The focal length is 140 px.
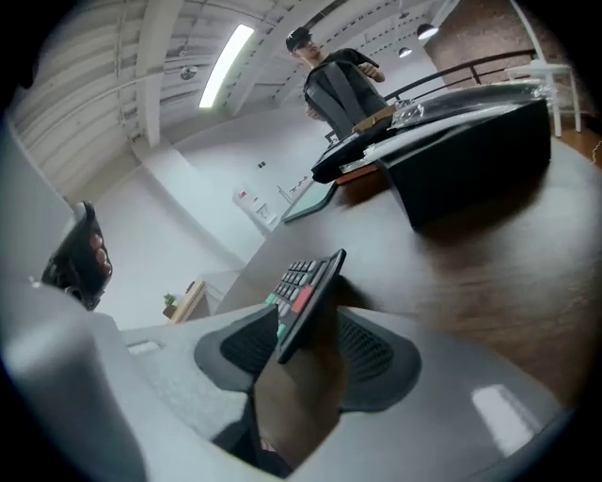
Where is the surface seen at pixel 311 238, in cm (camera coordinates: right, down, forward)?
(1.6, 0.2, 31.7)

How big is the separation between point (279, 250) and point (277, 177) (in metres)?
2.95

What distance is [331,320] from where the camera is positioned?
14.7 centimetres

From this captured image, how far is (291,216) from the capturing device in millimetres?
505

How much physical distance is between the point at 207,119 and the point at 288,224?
10.437 ft

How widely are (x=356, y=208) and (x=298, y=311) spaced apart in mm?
224

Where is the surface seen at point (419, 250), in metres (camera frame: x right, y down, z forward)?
(0.122, 0.014, 0.128)

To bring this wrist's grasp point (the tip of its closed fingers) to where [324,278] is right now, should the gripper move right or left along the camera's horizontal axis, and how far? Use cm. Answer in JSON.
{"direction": "right", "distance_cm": 2.8}

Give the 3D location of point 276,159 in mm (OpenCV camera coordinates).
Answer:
(-655, -1788, 2980)

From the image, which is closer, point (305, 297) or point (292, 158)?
point (305, 297)

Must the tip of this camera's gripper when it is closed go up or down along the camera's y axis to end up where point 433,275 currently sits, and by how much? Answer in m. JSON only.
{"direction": "up", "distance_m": 0.019}

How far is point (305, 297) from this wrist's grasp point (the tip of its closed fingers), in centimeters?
4.8

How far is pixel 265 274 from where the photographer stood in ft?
1.12

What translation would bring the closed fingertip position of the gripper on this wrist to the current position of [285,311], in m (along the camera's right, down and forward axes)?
(-0.016, 0.035, 0.053)

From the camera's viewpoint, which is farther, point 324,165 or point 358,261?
point 324,165

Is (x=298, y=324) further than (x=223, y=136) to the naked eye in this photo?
No

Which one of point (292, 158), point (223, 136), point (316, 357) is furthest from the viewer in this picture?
point (292, 158)

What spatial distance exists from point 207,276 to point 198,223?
795mm

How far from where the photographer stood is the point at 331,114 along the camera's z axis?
492 millimetres

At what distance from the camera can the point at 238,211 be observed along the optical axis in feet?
7.24

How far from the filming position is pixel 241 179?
243.5 centimetres

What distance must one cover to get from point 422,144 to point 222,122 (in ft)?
11.70

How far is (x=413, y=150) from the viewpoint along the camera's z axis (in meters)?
0.11

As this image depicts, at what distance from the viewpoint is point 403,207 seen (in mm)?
148

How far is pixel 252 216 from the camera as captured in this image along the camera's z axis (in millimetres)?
2426

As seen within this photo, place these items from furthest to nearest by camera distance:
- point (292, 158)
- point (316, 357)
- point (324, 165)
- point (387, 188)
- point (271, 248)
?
point (292, 158)
point (271, 248)
point (324, 165)
point (387, 188)
point (316, 357)

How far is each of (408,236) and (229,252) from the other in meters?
2.24
